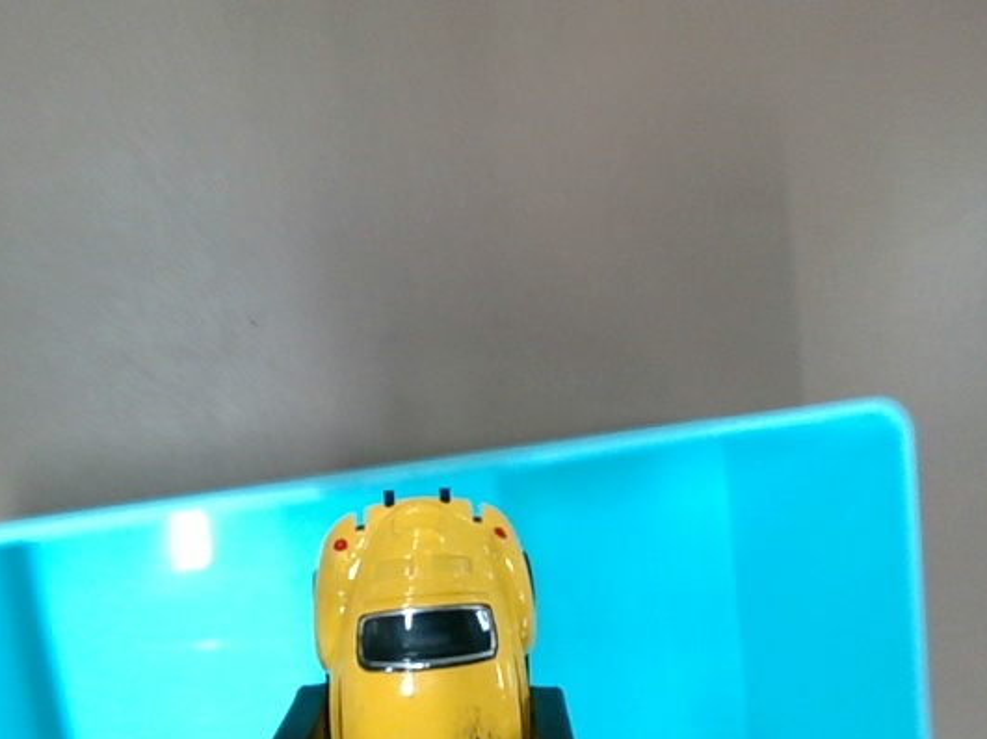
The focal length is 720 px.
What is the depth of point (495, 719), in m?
0.14
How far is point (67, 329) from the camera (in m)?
0.27
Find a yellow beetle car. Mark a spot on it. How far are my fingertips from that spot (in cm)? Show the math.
Where the fingertips would meet: pixel (428, 725), depth ≈ 16.4 cm
Yellow beetle car: pixel (424, 595), depth ≈ 14.0 cm
Forward = object depth - fingertip depth = 14.0 - 16.4 = -2.4 cm
Right of the fingertips ≈ 0.1 cm
Down from the fingertips ≈ -3.5 cm
Distance = √(forward² + right² + down²) = √((-2.4)² + 0.1² + (-3.5)²) = 4.2 cm
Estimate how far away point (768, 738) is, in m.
0.32
